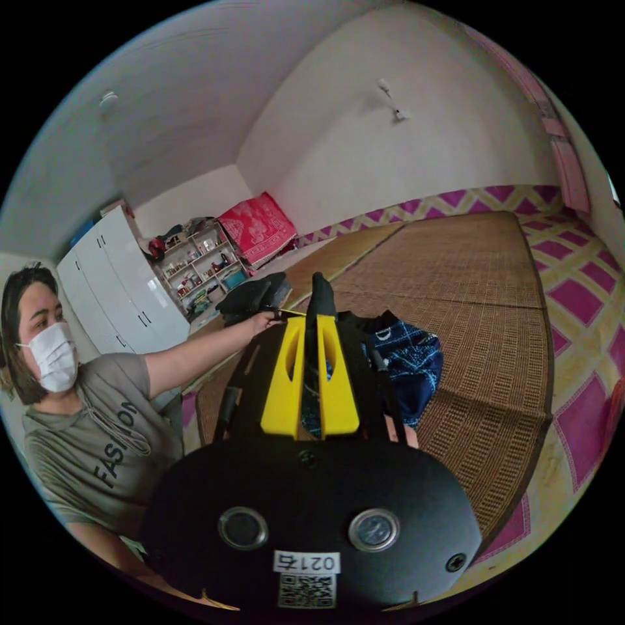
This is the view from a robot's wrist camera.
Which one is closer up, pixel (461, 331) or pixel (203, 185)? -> pixel (461, 331)
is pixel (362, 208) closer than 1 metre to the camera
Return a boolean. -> False
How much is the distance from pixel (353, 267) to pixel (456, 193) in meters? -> 1.179
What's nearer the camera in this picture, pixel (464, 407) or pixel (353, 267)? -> pixel (464, 407)
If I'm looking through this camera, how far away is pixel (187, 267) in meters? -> 2.871
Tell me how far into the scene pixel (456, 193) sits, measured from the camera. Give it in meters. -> 1.031
